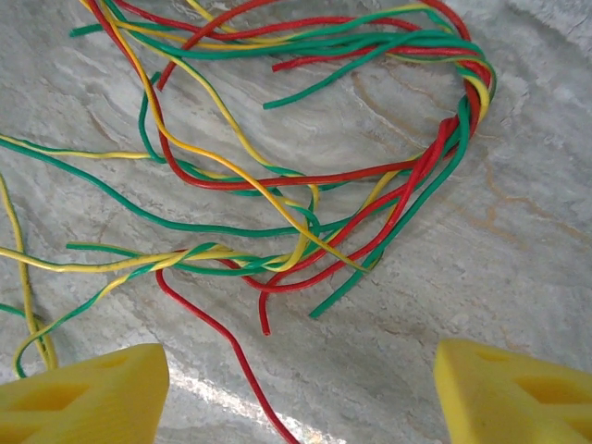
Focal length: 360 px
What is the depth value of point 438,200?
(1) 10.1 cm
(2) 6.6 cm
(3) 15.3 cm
3
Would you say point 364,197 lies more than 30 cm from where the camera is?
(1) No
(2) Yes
1
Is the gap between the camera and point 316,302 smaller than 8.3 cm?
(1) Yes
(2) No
2
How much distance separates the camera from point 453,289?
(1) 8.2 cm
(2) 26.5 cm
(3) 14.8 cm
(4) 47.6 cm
3
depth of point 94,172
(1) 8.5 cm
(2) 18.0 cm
2
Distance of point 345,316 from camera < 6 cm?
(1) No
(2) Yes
1
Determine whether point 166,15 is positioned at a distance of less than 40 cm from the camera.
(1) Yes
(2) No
1
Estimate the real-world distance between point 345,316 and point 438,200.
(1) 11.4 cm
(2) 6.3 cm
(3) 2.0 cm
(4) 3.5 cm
2
